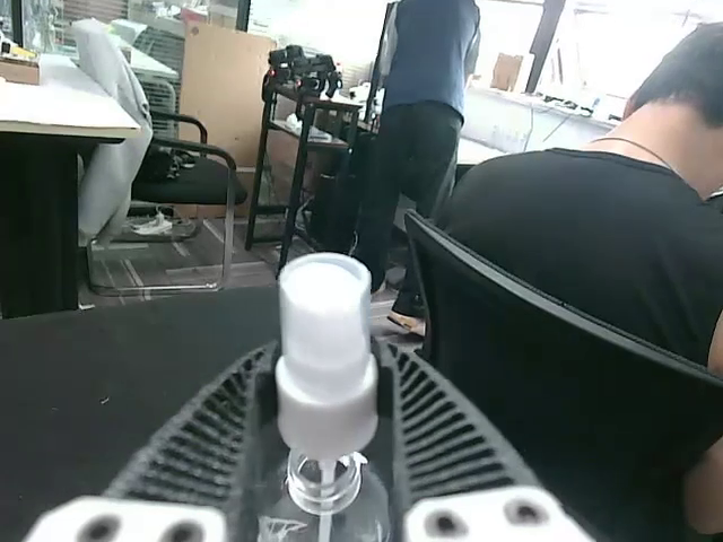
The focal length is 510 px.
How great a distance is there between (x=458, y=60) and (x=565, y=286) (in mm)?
1254

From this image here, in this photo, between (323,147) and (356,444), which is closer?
(356,444)

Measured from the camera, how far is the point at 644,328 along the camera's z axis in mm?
558

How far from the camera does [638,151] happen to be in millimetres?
659

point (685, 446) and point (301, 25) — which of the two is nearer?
point (685, 446)

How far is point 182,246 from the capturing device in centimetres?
231.3

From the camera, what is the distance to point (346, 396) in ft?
0.39

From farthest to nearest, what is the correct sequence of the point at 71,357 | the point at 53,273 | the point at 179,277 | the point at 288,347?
the point at 179,277
the point at 53,273
the point at 71,357
the point at 288,347

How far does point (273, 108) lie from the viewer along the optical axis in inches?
94.43

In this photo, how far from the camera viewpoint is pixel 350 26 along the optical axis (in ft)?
8.93

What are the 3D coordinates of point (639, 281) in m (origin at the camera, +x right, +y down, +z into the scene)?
(0.313, 0.018, 0.566)

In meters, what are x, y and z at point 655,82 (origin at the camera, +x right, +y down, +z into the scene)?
(0.399, -0.242, 0.681)

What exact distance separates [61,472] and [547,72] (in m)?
2.36

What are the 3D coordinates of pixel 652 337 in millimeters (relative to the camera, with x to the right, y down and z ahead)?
(320, 77, 555)

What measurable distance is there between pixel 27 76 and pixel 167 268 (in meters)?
0.85

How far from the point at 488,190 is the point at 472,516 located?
666 millimetres

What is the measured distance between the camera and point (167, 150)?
6.273ft

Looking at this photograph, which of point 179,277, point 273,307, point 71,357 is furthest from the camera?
point 179,277

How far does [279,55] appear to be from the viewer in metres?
2.21

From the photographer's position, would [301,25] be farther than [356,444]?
Yes

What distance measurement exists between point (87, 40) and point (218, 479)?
6.344 feet

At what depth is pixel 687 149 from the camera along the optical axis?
2.119 ft

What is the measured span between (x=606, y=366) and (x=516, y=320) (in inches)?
3.82
